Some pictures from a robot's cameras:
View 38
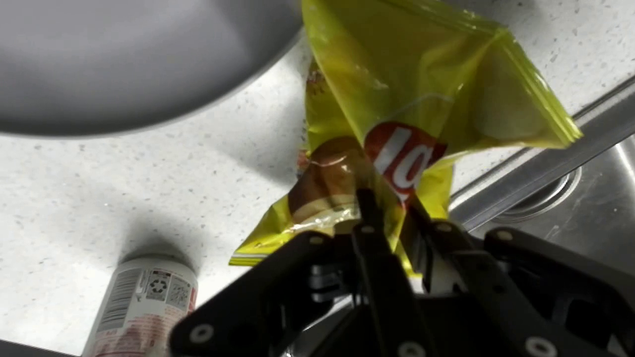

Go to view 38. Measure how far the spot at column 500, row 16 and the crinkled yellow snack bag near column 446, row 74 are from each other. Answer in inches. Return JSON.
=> {"result_in": 2.3}
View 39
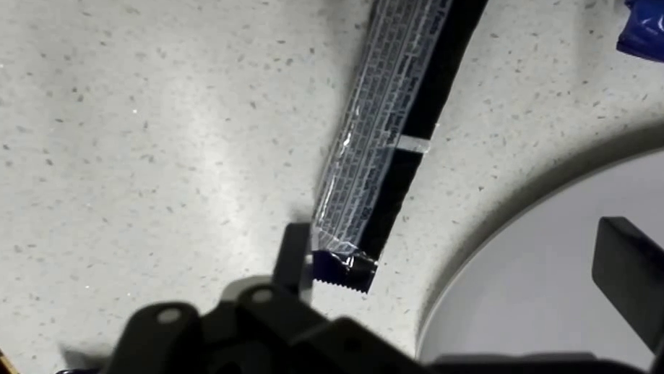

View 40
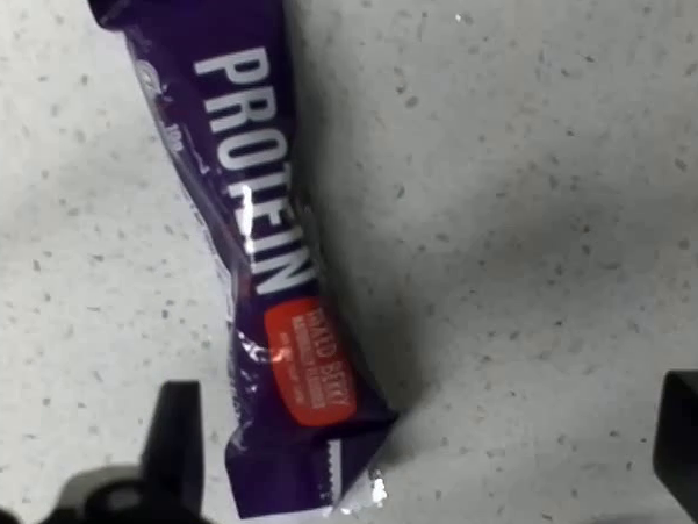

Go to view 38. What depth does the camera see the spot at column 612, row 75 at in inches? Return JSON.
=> {"result_in": 7.6}
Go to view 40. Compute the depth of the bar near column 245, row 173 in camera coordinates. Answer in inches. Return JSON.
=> {"result_in": 7.8}
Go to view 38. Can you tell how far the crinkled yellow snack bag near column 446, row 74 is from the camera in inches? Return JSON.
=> {"result_in": 5.3}
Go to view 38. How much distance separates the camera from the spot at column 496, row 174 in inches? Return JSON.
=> {"result_in": 9.1}
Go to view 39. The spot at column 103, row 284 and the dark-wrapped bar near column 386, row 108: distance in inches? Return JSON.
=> {"result_in": 6.4}
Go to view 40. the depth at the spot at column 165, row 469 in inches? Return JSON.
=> {"result_in": 4.8}
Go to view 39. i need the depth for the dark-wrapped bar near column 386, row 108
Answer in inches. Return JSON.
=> {"result_in": 7.9}
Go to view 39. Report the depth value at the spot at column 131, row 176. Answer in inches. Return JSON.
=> {"result_in": 9.1}
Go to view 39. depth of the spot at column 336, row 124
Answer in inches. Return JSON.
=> {"result_in": 8.8}
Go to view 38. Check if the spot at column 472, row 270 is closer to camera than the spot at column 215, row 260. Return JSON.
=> {"result": true}
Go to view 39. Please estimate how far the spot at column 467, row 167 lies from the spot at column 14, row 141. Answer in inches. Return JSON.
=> {"result_in": 7.5}
